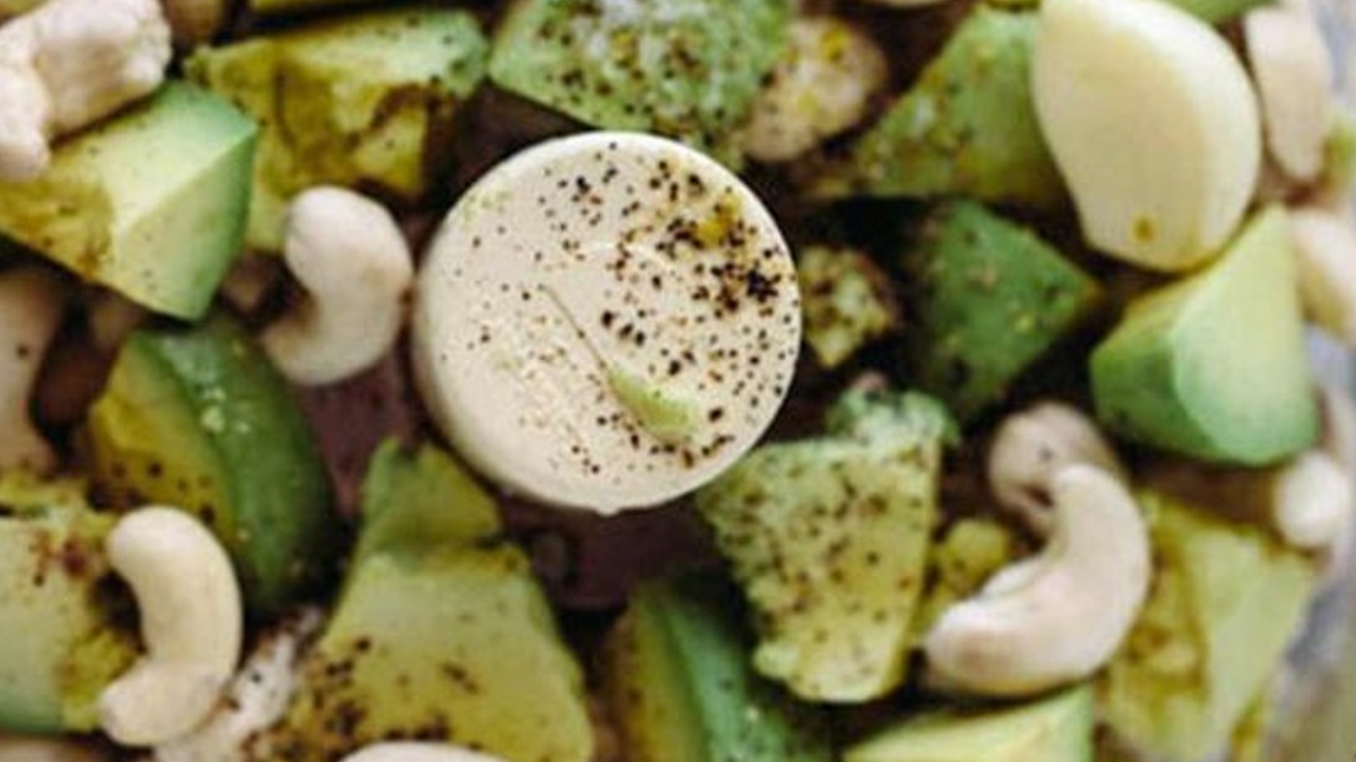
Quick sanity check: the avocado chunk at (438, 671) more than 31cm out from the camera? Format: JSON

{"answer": true}

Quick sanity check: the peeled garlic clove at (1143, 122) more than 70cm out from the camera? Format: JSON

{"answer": false}

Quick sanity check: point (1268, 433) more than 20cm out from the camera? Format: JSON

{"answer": true}

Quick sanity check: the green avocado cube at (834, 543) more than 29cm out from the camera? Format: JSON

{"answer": true}

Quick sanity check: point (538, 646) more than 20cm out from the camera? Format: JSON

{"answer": true}

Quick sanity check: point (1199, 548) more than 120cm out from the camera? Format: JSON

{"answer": false}

